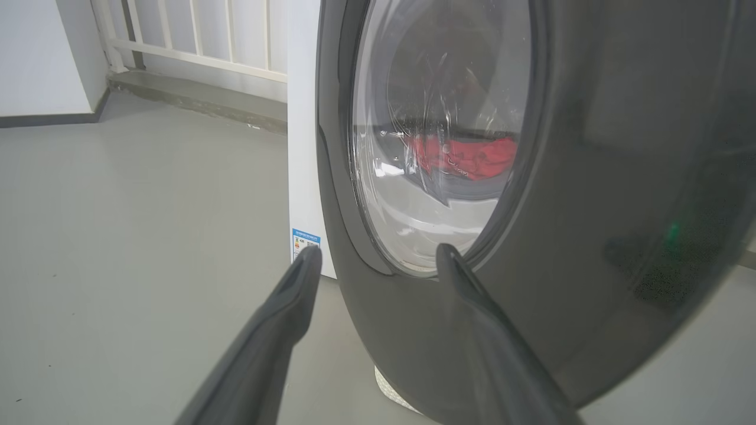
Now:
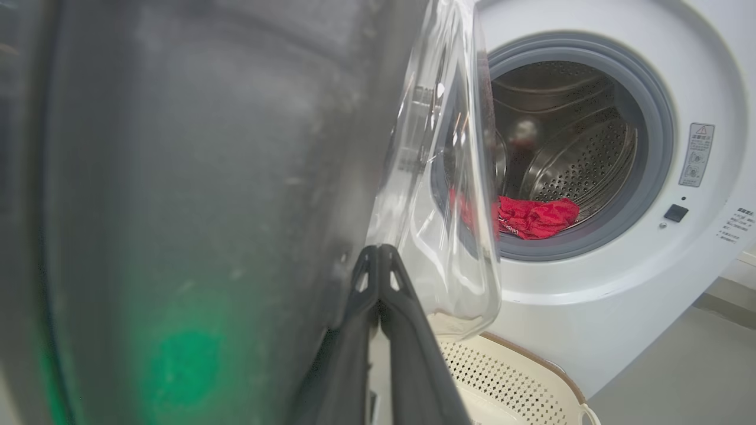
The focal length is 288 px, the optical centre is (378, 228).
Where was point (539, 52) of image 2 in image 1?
out of view
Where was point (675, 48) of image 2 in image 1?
out of view
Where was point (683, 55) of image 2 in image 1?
out of view
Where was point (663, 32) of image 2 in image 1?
out of view
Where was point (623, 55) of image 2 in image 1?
out of view
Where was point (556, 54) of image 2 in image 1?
out of view
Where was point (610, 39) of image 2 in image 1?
out of view
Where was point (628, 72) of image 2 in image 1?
out of view
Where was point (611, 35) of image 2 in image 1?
out of view
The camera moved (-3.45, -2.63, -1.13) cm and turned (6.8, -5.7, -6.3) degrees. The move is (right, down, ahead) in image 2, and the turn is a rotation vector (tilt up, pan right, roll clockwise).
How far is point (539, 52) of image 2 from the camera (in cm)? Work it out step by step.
Same point in image 1: out of view, so can't triangulate
Depth ≈ 38.2 cm
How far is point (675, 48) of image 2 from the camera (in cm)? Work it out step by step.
Same point in image 1: out of view, so can't triangulate
Depth ≈ 32.8 cm
